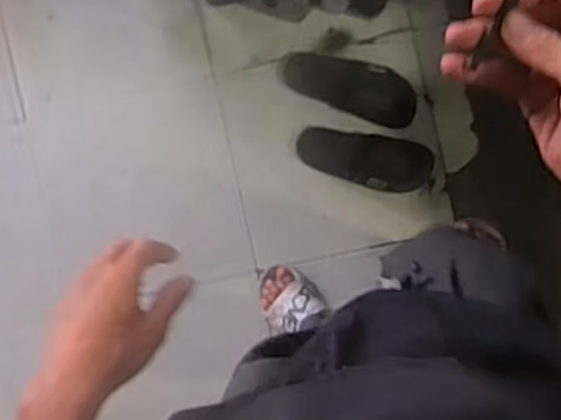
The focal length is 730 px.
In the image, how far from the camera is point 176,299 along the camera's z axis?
1.737 ft

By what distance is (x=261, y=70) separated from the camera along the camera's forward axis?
52.51 inches

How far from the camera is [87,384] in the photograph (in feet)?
1.529

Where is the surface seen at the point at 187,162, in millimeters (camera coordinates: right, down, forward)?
(-175, -89, 1377)

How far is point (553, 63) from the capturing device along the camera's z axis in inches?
15.46

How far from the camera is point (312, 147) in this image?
4.360 ft

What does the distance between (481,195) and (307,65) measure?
1.281 feet

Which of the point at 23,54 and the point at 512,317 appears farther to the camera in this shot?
the point at 23,54

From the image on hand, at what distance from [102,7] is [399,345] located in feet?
3.440

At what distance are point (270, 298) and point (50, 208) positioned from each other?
1.496ft

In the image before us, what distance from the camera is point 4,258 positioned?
139.9cm

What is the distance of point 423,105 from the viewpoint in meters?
1.305

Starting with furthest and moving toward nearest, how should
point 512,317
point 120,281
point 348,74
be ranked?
point 348,74 → point 512,317 → point 120,281

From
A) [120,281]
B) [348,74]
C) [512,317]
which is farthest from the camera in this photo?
[348,74]

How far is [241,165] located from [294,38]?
9.90 inches

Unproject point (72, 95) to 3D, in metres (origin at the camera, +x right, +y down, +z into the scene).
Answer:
(-0.391, -0.215, 1.379)

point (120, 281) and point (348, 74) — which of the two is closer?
point (120, 281)

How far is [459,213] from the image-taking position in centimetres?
133.9

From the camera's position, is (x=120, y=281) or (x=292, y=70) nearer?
(x=120, y=281)

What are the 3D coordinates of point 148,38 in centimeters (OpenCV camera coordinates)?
(-24.3, -31.8, 135.2)

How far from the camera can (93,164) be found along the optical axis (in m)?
1.392

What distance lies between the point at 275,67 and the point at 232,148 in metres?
0.168

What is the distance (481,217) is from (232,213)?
454 millimetres
